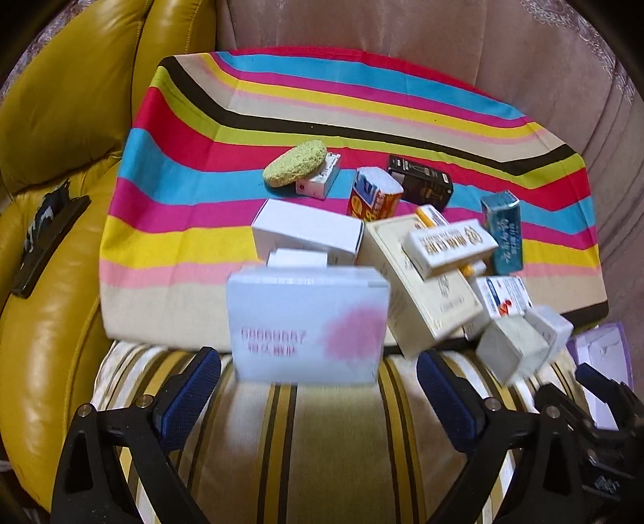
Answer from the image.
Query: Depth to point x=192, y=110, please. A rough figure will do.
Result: About 271mm.
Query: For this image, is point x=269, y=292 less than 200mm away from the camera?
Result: yes
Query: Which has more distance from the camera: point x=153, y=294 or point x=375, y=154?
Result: The more distant is point x=375, y=154.
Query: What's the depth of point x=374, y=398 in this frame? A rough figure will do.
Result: Around 133mm.
